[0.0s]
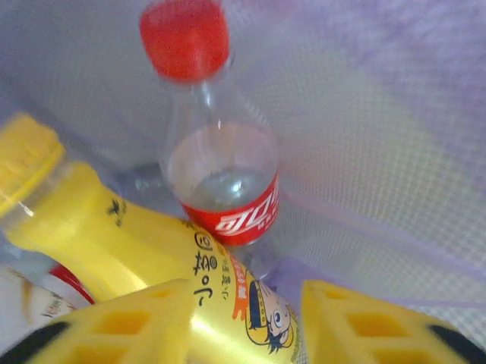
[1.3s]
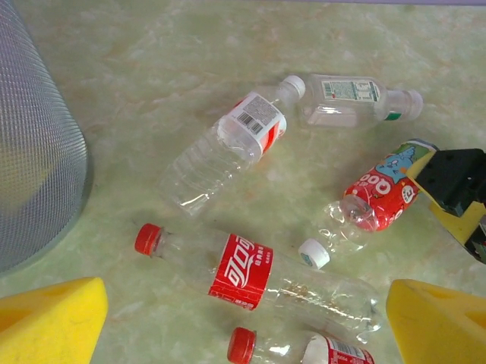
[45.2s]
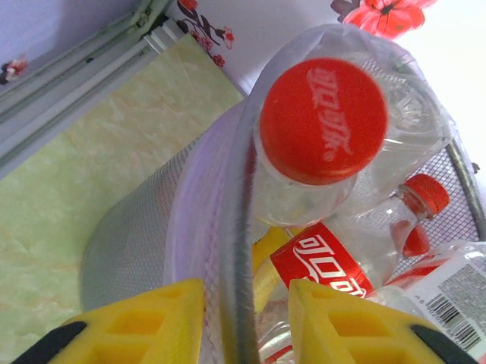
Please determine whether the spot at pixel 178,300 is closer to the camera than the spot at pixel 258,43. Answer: yes
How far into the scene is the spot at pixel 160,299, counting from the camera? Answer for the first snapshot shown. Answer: 73 millimetres
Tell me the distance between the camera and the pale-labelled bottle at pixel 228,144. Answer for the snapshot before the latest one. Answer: 312 millimetres
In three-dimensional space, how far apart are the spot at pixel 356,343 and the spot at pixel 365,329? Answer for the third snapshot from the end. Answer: 13 millimetres
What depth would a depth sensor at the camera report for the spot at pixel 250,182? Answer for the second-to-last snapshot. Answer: 366 millimetres
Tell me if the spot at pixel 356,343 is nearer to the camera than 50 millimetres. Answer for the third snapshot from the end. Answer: no
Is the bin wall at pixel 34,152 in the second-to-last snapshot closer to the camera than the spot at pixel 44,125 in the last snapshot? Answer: yes
